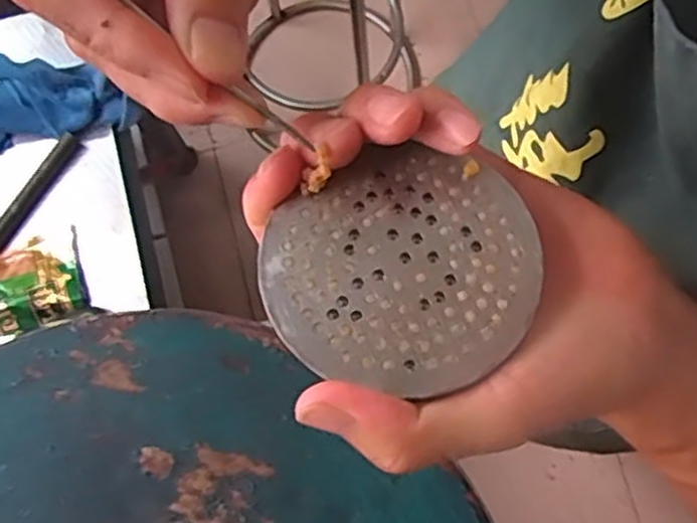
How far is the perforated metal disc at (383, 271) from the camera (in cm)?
22.7
